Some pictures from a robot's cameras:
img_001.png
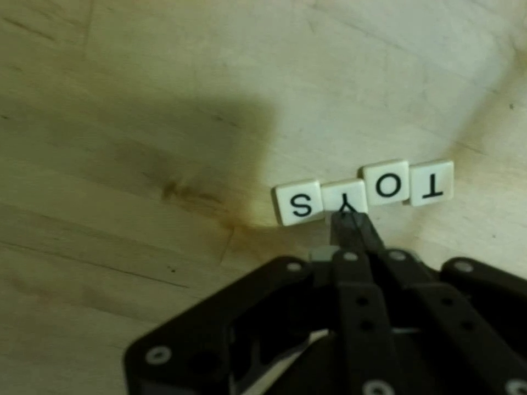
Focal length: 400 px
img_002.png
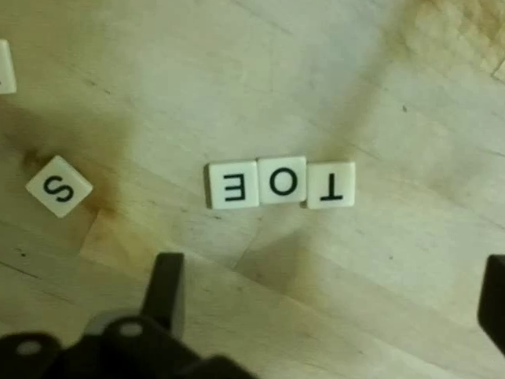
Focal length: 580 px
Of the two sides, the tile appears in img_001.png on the right.
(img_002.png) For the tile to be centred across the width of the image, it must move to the right.
